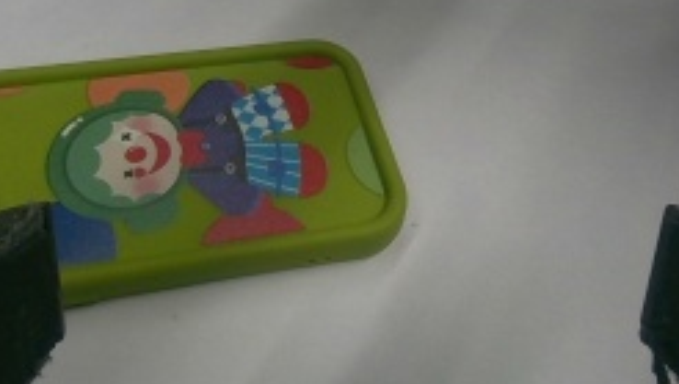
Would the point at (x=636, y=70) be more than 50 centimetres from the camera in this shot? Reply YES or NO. NO.
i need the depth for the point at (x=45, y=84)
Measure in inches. About 6.8 inches.
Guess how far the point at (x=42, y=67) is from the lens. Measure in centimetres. The point at (x=42, y=67) sits about 17.4 centimetres away.
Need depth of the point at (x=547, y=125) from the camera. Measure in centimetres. The point at (x=547, y=125) sits about 20.6 centimetres away.
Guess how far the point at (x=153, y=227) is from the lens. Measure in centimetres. 15.2 centimetres, roughly.
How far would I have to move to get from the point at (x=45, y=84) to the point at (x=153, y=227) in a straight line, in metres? 0.062 metres
